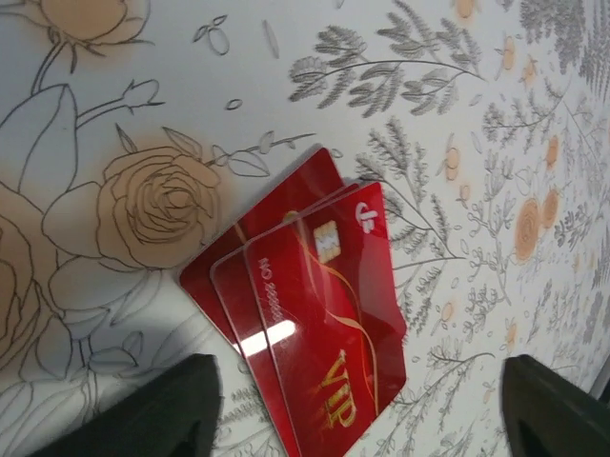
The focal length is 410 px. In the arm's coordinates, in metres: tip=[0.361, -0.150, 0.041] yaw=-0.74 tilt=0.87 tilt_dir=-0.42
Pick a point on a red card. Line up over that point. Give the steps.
Red card: pixel (312, 183)
Spot straight below the gripper: (284, 339)
Error right in the picture ≈ 0.013 m
Error up in the picture ≈ 0.043 m
Picture right, in the arm's axes = (cos(yaw), sin(yaw)) = (cos(-0.74), sin(-0.74)) = (0.738, -0.674)
Picture up, in the arm's axes = (-sin(yaw), cos(yaw)) = (0.674, 0.738)
Move = error right · picture right + error up · picture up = 0.013 · (0.738, -0.674) + 0.043 · (0.674, 0.738) = (0.039, 0.023) m
New position = tip + move = (0.361, -0.150) + (0.039, 0.023) = (0.400, -0.127) m
Length of the move = √(0.039² + 0.023²) = 0.045 m
Lined up before the move (within 0.02 m)? 0.045 ≥ 0.02, so no
